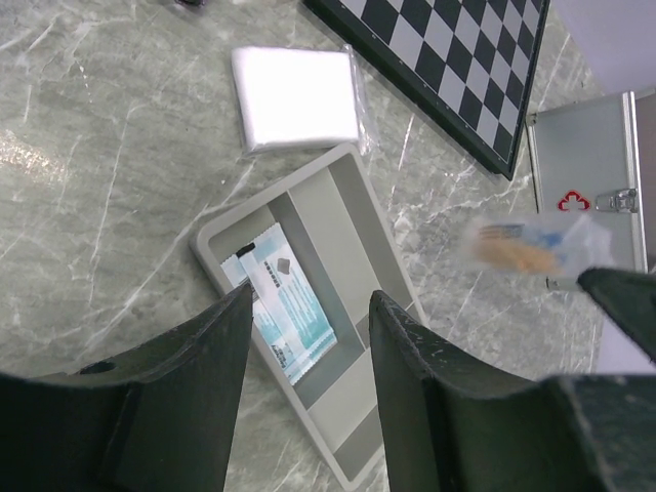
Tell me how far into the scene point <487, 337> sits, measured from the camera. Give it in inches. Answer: 19.1
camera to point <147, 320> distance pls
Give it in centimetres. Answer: 24.8
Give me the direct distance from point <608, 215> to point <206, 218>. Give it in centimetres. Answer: 48.2
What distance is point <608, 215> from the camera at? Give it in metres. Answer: 0.489
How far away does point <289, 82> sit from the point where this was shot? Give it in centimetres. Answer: 28.3
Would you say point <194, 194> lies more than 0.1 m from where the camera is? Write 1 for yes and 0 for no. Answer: 1
